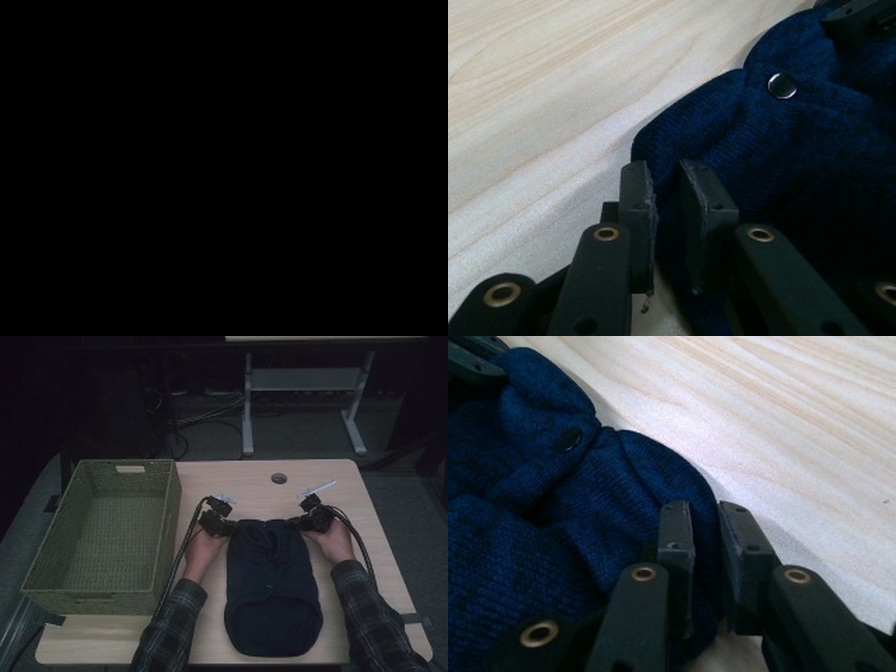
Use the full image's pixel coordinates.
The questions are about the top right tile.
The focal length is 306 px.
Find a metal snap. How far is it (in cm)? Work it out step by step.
Location: (781, 84)
Endpoints: (767, 86), (797, 86)
Size in the image = 797 − 767 = 30 px
Real size ≈ 1.1 cm
Depth = focal length × real size ÷ size in the image = 306 × 1.1 ÷ 30 = 11.2 cm
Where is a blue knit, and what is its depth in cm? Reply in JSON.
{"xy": [832, 161], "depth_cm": 9.6}
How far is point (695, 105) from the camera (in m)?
0.10
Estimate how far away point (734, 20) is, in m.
0.17
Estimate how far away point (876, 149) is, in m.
0.09
